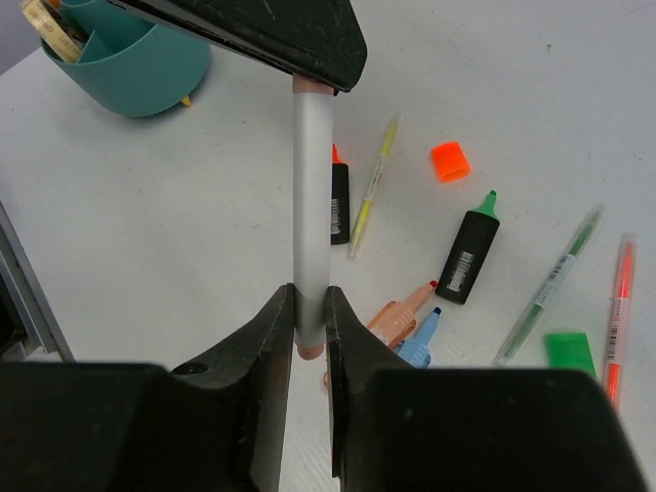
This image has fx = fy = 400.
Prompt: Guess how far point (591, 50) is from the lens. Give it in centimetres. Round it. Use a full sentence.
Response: Seen from the camera, point (591, 50) lies at a depth of 37 cm.

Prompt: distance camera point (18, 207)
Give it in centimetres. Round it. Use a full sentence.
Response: From the viewpoint of this photo, point (18, 207) is 45 cm away.

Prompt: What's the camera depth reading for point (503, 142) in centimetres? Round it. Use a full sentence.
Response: The camera is separated from point (503, 142) by 35 cm.

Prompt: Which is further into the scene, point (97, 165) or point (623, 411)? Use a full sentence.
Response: When point (97, 165) and point (623, 411) are compared by camera distance, the farther is point (97, 165).

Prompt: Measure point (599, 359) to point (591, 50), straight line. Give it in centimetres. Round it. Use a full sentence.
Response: In the real scene, point (599, 359) and point (591, 50) are separated by 28 cm, point to point.

